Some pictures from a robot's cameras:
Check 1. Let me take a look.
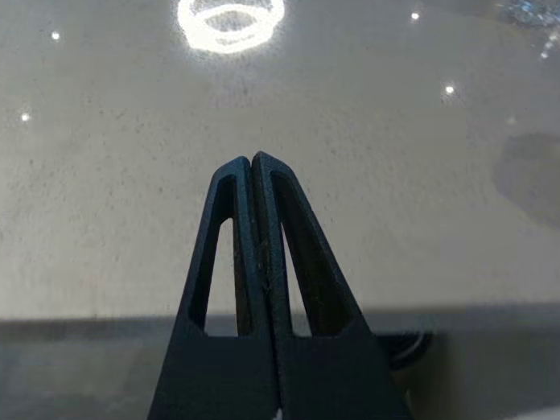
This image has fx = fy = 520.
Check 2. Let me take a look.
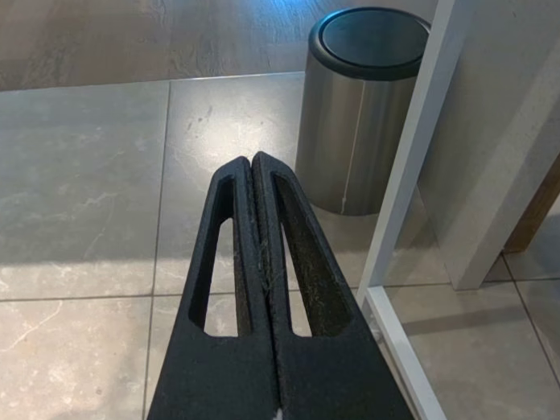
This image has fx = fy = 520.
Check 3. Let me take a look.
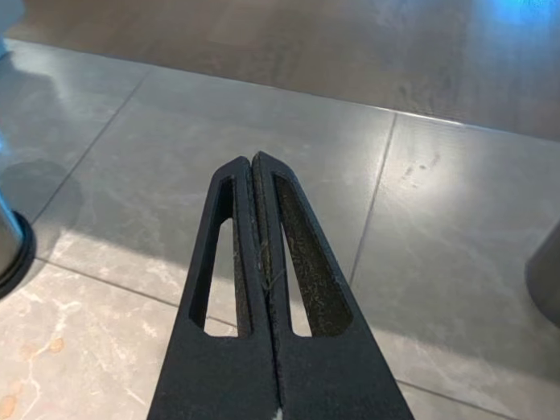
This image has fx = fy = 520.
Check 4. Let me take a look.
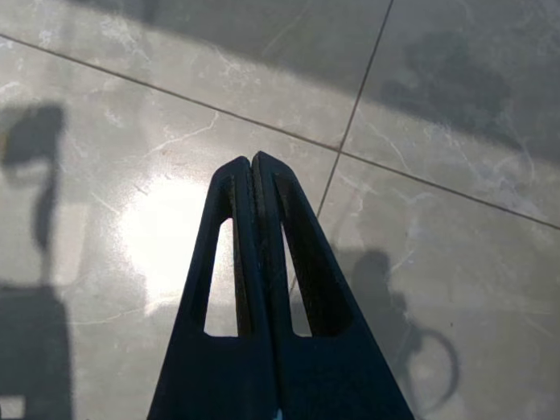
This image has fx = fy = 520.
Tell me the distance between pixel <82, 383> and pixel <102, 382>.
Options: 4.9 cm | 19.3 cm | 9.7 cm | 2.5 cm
2.5 cm

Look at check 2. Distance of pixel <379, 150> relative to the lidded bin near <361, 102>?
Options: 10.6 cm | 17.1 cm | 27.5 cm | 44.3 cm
10.6 cm

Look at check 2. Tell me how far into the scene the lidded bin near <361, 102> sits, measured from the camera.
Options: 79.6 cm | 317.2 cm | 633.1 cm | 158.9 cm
79.6 cm

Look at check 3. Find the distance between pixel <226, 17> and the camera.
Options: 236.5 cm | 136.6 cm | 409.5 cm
136.6 cm

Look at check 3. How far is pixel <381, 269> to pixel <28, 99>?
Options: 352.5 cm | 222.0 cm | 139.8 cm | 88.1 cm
88.1 cm

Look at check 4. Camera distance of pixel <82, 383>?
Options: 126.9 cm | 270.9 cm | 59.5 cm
59.5 cm

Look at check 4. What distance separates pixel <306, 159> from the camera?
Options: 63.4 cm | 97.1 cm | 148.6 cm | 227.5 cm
63.4 cm

